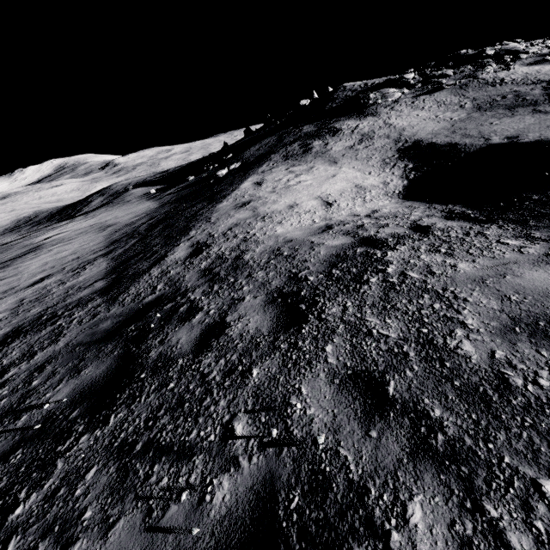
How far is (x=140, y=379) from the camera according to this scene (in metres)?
3.02

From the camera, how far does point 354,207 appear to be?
7.98m

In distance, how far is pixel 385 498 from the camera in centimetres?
147

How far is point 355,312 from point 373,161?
11.3m

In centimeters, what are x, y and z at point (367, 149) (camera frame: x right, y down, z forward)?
(469, -639, 1396)

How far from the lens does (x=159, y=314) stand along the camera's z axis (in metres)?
4.07

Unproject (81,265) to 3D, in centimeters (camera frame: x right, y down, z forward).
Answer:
(-648, -30, 920)

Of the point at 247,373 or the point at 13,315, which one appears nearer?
the point at 247,373

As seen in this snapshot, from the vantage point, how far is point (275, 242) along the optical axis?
5898 mm

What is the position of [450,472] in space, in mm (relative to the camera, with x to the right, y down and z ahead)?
(950, 1066, 1486)

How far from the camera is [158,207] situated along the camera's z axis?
56.9 ft

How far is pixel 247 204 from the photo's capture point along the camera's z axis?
30.4ft

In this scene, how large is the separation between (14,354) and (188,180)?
21882 millimetres

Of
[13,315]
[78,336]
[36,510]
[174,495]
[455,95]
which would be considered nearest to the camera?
[174,495]

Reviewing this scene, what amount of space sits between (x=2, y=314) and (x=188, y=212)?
6.39 meters

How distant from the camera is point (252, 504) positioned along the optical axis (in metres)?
1.62

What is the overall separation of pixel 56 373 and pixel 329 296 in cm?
379

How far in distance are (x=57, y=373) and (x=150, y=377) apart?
68.6 inches

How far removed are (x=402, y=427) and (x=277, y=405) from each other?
0.91 meters

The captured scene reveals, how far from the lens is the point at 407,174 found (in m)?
10.6

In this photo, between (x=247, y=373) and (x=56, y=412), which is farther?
(x=56, y=412)

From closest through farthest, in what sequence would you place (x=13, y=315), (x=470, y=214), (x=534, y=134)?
(x=470, y=214) < (x=13, y=315) < (x=534, y=134)

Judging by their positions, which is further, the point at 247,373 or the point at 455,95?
the point at 455,95
